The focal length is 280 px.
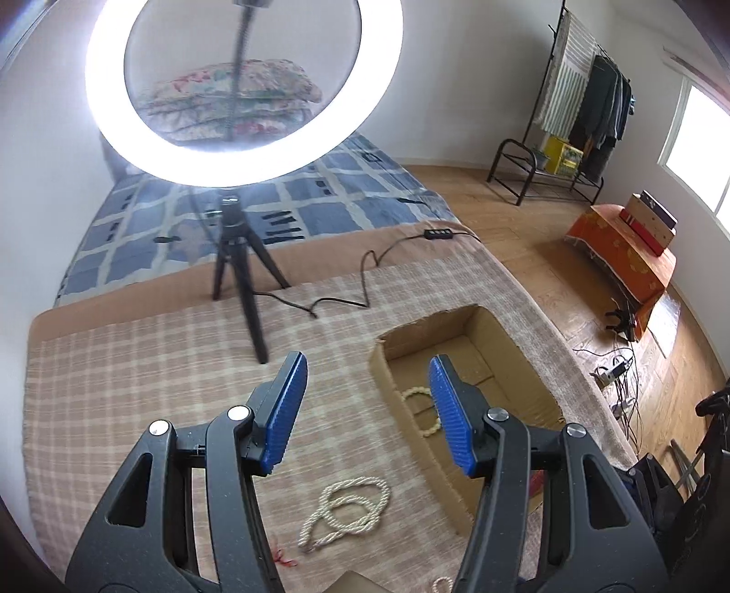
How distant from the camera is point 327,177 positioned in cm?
74.5

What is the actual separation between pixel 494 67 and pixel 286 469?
7.277 ft

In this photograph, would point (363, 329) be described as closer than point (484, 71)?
Yes

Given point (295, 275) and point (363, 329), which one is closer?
point (363, 329)

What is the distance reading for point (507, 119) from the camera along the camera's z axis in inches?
66.14

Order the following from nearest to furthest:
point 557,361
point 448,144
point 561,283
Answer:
1. point 557,361
2. point 561,283
3. point 448,144

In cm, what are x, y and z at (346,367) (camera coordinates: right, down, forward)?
(-2.4, 10.0, 34.4)

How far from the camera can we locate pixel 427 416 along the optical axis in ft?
0.999

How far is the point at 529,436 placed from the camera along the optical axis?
0.218 feet

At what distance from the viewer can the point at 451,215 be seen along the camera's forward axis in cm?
69.0

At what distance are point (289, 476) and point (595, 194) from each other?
3.416 metres

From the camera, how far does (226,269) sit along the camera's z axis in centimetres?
42.4

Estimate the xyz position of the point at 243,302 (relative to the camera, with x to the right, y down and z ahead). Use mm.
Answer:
(-141, 16, 303)

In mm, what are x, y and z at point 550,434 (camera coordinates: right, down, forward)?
(57, 46, 65)

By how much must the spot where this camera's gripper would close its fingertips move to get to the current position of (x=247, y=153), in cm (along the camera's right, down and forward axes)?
(-10.1, -15.0, 7.5)

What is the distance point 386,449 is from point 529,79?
2460mm

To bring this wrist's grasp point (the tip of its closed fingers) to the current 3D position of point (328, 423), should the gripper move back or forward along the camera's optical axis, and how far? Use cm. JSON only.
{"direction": "forward", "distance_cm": 16.0}

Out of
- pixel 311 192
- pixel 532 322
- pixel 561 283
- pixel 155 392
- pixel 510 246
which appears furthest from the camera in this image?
pixel 510 246

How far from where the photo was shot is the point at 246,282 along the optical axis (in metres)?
0.294

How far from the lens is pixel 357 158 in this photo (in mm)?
888

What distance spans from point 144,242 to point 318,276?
40.6cm

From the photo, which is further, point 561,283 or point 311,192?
point 561,283

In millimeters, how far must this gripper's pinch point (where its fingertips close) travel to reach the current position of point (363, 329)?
260

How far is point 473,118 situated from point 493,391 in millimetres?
1928

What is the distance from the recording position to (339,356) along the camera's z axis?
13.93 inches

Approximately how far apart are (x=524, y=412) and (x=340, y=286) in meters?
0.330

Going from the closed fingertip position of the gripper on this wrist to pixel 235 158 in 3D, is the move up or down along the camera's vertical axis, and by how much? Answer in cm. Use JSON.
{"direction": "up", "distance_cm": 14.5}
